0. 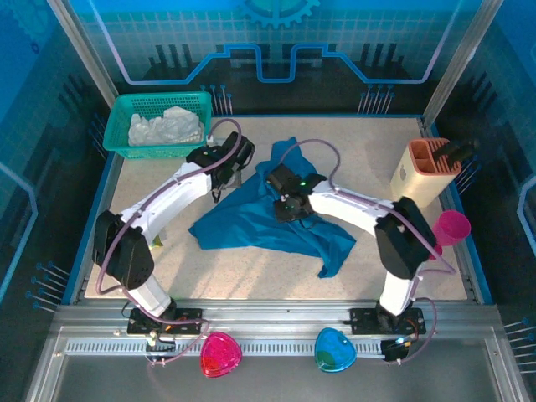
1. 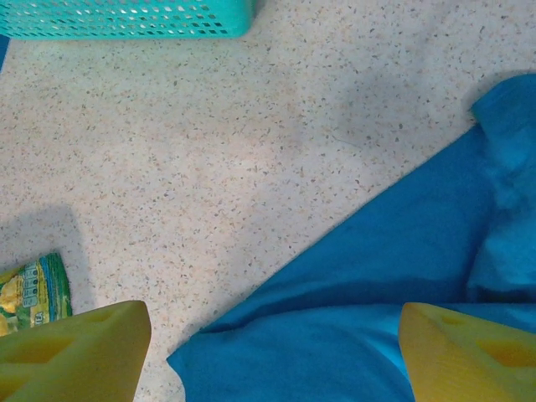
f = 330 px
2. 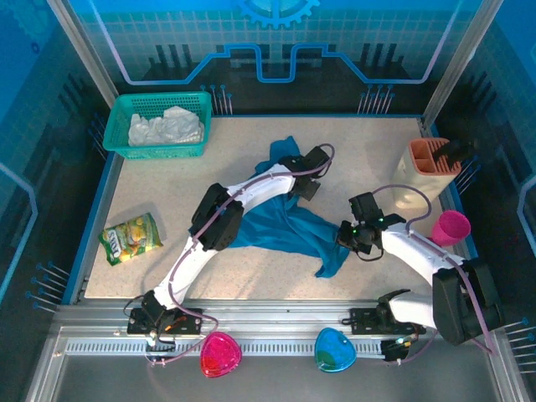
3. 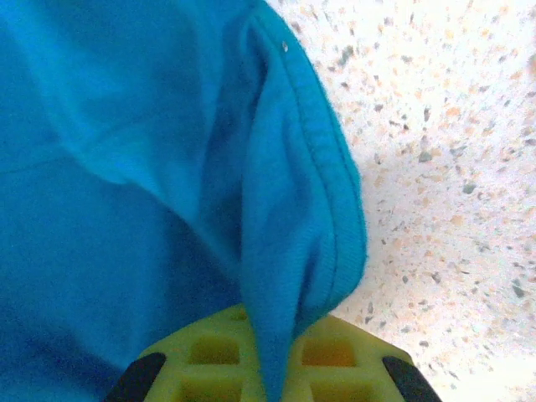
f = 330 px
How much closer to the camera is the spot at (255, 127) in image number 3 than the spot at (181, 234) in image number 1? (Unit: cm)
18.4 cm.
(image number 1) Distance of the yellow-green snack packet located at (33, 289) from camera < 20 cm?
No.
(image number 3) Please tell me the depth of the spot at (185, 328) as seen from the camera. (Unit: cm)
7.4 cm.
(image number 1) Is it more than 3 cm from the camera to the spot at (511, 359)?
Yes.
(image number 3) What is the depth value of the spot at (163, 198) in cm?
12.2 cm.
